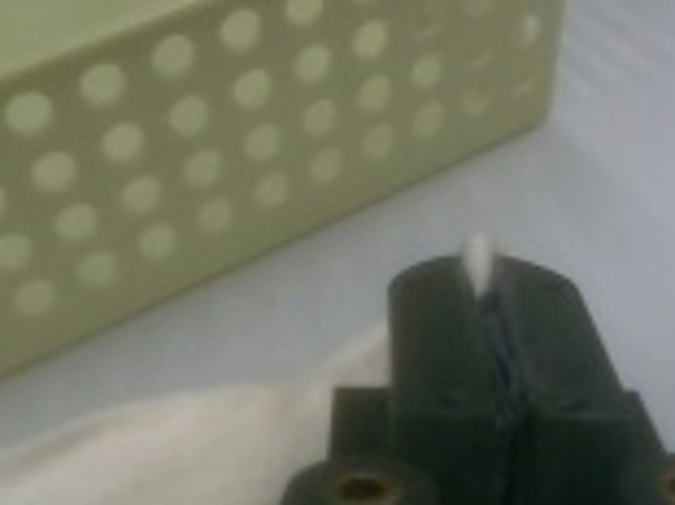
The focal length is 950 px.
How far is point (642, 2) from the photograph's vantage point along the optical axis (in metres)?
0.307

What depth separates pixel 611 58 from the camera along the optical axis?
0.288 metres

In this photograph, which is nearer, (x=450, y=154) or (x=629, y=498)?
(x=629, y=498)

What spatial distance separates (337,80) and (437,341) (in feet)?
0.450

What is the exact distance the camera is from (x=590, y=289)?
8.99 inches

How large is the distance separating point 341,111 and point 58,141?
0.219 ft

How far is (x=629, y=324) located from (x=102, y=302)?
0.409ft

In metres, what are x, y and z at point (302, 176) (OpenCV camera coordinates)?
(-0.008, -0.019, 0.233)

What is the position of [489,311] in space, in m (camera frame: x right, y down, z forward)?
(0.016, 0.006, 0.096)

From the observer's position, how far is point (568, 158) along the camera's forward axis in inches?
10.22

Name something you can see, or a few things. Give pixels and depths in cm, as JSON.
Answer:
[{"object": "basket", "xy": [10, 189], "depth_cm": 19.3}]

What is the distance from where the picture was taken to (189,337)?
0.232 m

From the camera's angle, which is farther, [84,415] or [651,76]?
[651,76]

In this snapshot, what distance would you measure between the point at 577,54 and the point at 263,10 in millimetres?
132

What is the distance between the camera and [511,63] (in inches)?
9.65

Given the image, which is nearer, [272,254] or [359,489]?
[359,489]

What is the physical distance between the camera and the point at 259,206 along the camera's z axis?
0.762ft

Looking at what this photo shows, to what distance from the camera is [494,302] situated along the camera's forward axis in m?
0.099
